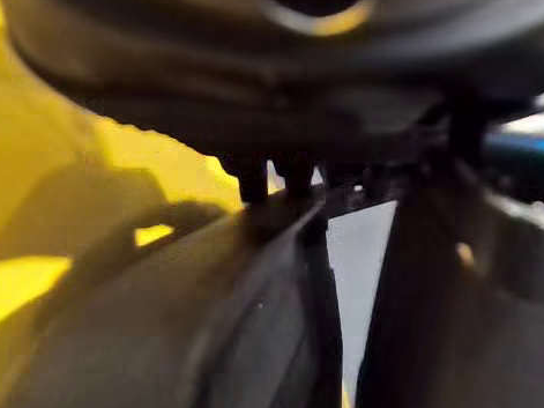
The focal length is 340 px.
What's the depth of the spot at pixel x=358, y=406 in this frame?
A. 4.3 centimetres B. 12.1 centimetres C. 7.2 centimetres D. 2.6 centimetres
C. 7.2 centimetres

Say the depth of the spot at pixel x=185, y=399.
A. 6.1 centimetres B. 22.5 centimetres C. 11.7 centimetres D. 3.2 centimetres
A. 6.1 centimetres

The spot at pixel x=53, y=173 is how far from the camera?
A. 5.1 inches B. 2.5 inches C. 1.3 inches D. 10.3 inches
A. 5.1 inches

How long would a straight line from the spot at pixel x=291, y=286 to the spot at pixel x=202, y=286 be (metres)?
0.024 metres

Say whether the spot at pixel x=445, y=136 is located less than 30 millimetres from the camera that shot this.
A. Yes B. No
B. No

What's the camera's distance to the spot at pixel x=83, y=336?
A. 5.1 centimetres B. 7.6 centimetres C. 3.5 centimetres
B. 7.6 centimetres

